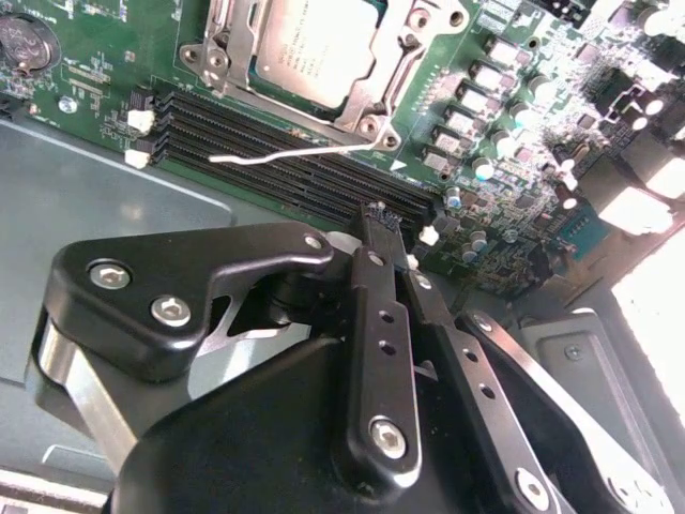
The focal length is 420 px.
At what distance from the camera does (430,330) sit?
0.101 metres

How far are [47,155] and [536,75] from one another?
0.223m

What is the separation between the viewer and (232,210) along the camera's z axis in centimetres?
22.1

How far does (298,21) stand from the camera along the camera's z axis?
159 mm

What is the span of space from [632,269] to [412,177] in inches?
4.21

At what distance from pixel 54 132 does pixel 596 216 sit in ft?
0.887

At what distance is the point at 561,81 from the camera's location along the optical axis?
0.566 feet

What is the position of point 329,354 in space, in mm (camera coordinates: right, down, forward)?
(-2, 20, 85)

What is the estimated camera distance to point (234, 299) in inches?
3.77

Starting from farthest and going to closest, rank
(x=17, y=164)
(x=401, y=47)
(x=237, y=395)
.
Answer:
(x=17, y=164) > (x=401, y=47) > (x=237, y=395)

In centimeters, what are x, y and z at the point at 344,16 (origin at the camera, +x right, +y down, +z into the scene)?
(0.1, -8.9, 15.7)

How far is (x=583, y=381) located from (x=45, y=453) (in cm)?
18.9

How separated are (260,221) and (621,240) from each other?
0.177 meters

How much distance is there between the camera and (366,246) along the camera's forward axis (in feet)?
0.420

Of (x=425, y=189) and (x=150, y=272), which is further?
(x=425, y=189)

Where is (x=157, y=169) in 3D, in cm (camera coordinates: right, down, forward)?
(-9.4, -4.4, 21.7)

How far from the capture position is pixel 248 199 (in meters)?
0.225

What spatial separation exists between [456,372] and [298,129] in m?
0.144

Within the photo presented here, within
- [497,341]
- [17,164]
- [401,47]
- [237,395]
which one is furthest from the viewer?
[17,164]

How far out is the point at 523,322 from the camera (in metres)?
0.211

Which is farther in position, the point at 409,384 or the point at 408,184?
the point at 408,184

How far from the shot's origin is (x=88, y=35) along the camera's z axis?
0.178 metres

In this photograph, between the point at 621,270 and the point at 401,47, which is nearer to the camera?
the point at 401,47
